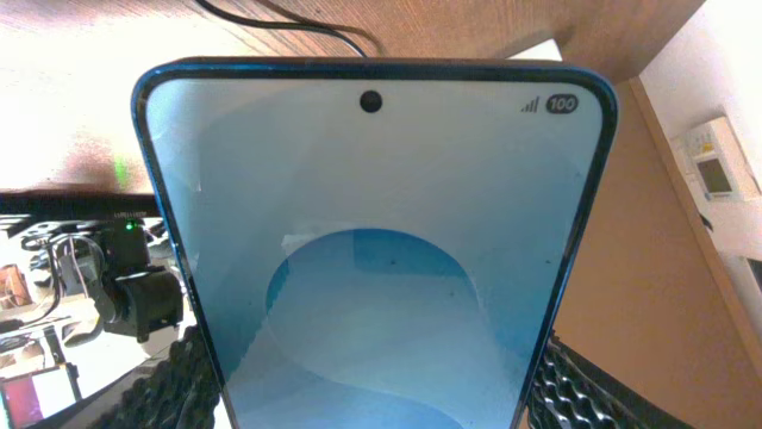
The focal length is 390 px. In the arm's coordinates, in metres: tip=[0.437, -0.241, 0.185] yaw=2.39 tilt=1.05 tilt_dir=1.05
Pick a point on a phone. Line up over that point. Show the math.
Phone: pixel (374, 185)
Spot straight below the gripper: (377, 352)
Offset right in the picture ≈ 0.012 m
Offset up in the picture ≈ 0.032 m
Picture right, in the arm's axes = (cos(yaw), sin(yaw)) = (cos(2.39), sin(2.39)) = (-0.731, 0.683)
Picture up, in the arm's axes = (-sin(yaw), cos(yaw)) = (-0.683, -0.731)
Move = offset right × picture right + offset up × picture up = 0.012 × (-0.731, 0.683) + 0.032 × (-0.683, -0.731) = (-0.031, -0.015) m
Goal = tip + move = (0.437, -0.241) + (-0.031, -0.015) = (0.406, -0.256) m
Distance to move = √((-0.031)² + (-0.015)²) = 0.034 m
Lined up before the move (within 0.02 m)? 0.034 ≥ 0.02, so no
